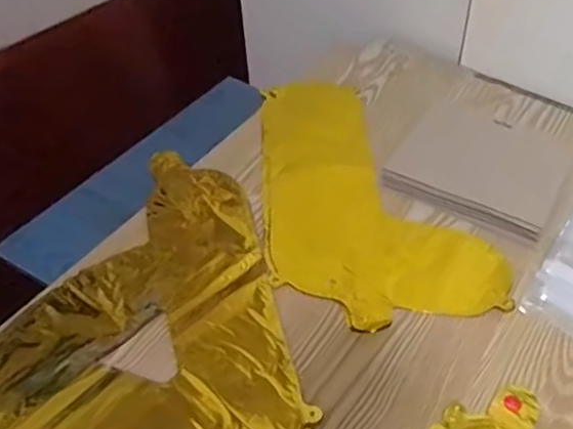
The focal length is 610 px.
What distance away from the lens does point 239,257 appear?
2.100 feet

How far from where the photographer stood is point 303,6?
55.55 inches

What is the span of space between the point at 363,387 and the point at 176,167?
13.34 inches

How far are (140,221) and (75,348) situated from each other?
0.522 feet

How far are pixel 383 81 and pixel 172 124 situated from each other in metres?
0.299

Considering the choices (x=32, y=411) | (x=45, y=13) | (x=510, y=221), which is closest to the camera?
(x=32, y=411)

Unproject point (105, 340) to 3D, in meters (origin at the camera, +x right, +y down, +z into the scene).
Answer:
(-0.162, 0.116, 0.581)

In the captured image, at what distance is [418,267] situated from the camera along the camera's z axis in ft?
2.047

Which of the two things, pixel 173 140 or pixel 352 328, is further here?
pixel 173 140

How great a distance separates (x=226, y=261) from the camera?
0.637 meters

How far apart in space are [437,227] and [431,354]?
16.5cm

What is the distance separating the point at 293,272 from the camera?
627 mm

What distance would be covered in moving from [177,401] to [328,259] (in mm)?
203

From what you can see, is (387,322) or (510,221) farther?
(510,221)

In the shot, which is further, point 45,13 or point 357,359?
point 45,13

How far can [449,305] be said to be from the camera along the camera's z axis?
0.590m

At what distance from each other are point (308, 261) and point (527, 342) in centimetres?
23.4

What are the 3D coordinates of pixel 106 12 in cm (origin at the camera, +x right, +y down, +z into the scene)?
(-29.4, -33.8, 107.4)

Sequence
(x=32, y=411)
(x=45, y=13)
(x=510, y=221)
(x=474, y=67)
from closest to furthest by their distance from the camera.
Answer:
(x=32, y=411)
(x=510, y=221)
(x=474, y=67)
(x=45, y=13)

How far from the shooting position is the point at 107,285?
0.623 meters

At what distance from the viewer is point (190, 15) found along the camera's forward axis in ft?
3.798

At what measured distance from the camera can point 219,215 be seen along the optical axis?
0.680m

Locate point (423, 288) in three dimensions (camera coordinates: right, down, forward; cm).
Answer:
(14.2, 7.6, 60.6)
